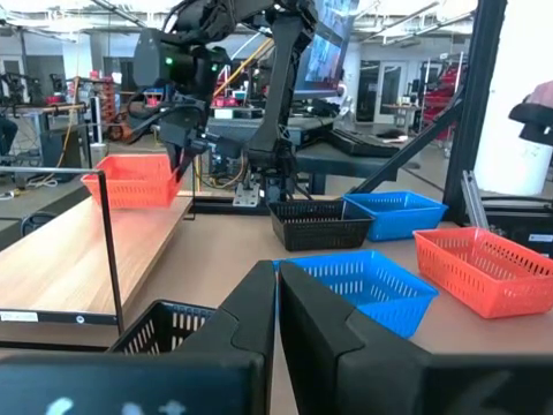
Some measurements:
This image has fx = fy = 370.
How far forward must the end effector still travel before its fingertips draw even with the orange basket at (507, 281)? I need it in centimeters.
approximately 27.9 centimeters
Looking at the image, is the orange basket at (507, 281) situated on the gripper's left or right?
right
